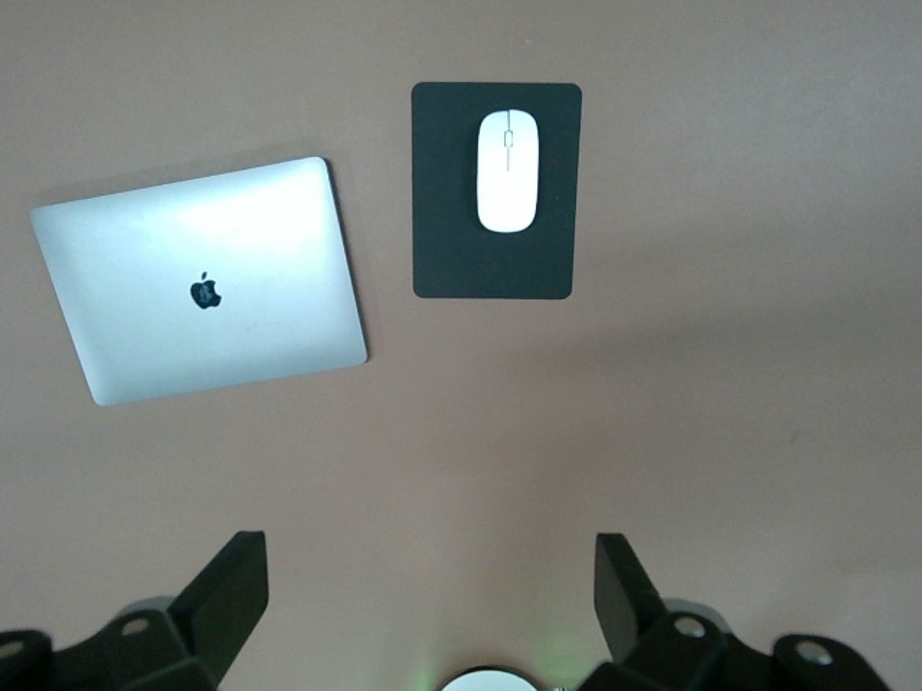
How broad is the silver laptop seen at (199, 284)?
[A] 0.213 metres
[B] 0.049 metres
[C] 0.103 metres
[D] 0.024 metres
[A] 0.213 metres
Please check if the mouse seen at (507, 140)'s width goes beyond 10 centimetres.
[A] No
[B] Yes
[A] No
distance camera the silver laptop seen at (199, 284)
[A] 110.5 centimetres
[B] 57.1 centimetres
[B] 57.1 centimetres
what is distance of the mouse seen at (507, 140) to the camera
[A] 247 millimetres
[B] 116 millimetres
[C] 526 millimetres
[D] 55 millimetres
[C] 526 millimetres
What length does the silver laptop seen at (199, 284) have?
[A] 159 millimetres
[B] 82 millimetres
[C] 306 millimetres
[C] 306 millimetres
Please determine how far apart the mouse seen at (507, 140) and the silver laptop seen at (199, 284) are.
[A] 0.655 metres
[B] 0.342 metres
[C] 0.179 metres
[B] 0.342 metres
